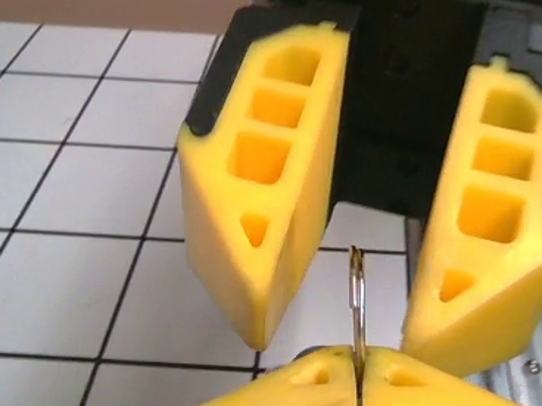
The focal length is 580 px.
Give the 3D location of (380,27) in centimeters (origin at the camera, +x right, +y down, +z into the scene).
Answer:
(2.7, -4.3, 13.8)

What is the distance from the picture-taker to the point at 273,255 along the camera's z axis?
0.317ft

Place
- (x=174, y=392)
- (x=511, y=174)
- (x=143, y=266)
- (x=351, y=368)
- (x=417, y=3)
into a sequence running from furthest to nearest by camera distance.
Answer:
(x=143, y=266)
(x=174, y=392)
(x=417, y=3)
(x=511, y=174)
(x=351, y=368)

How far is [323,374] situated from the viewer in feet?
0.275

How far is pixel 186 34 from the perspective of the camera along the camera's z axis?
2.145ft

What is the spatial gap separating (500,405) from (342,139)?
0.314 feet

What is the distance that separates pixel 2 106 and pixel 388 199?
1.662 feet

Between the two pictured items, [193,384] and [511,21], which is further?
[193,384]

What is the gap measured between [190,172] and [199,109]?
0.013 metres

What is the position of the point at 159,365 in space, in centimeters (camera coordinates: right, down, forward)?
(-6.9, 10.2, 38.5)

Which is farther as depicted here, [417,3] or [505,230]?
[417,3]

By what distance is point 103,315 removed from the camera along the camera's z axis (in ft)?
1.355

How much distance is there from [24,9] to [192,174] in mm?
723

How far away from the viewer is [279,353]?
385mm

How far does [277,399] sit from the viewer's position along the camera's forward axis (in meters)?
0.076

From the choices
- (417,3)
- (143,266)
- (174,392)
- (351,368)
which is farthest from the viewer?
(143,266)

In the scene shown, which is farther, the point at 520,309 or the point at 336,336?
the point at 336,336

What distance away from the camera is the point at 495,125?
116 millimetres

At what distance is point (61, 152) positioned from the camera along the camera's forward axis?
52.8 centimetres

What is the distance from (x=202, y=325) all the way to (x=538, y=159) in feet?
1.073

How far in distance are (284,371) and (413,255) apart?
36.3 centimetres

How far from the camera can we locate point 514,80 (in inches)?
4.41

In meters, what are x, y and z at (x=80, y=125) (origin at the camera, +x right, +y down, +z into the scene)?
(-0.172, -0.071, 0.552)
